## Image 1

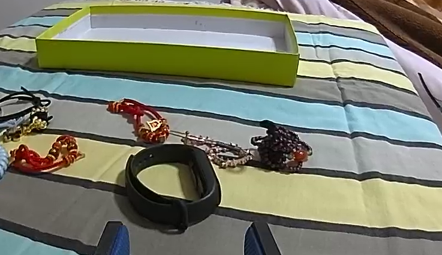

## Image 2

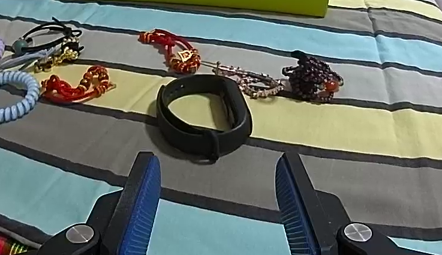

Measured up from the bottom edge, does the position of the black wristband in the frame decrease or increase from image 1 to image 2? increase
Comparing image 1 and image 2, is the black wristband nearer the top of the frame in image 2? yes
